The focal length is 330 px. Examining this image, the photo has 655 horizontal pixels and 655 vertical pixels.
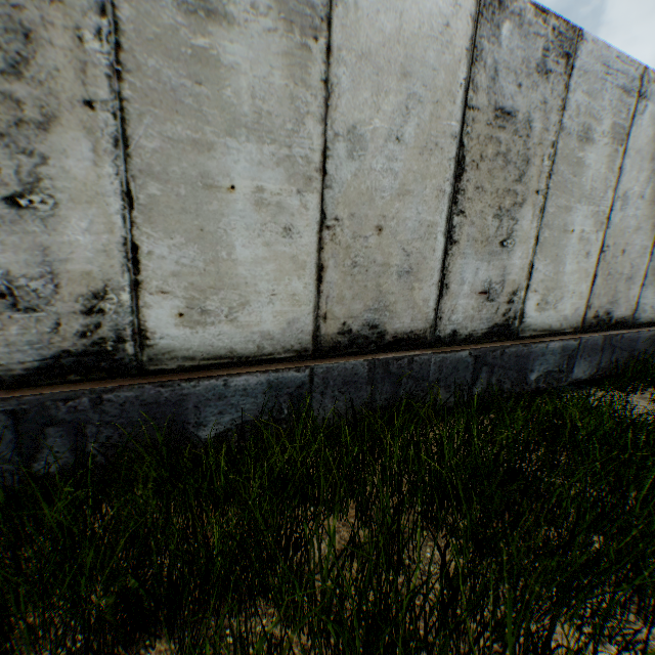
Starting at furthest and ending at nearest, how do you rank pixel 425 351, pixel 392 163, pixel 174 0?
pixel 425 351 > pixel 392 163 > pixel 174 0

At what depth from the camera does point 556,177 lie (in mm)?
3338

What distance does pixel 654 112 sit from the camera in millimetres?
3762

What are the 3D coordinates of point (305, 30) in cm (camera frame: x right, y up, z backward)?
(-14, 187, -206)

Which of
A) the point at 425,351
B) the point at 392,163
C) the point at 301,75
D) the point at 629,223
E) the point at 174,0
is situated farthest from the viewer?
the point at 629,223

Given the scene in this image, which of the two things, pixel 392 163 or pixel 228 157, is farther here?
pixel 392 163

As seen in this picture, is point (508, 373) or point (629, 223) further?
point (629, 223)

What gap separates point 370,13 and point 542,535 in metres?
3.56

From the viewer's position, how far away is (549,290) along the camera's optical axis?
3.73 meters

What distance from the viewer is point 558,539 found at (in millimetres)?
1685

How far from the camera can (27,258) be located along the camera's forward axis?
176 cm

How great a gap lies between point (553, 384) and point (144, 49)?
5.05m

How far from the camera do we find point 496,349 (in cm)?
354

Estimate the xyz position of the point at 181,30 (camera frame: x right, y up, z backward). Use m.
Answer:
(-0.80, 1.64, -1.81)

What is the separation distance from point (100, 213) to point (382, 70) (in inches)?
82.8

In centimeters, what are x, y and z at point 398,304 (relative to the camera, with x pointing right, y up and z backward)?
(63, 20, -288)

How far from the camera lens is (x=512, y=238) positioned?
328 centimetres

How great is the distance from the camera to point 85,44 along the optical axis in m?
1.66

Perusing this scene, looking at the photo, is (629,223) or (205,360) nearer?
(205,360)

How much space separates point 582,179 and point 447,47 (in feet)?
7.10

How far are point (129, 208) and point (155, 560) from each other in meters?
1.84

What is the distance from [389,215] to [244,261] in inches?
48.1

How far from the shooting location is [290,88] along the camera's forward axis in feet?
6.91
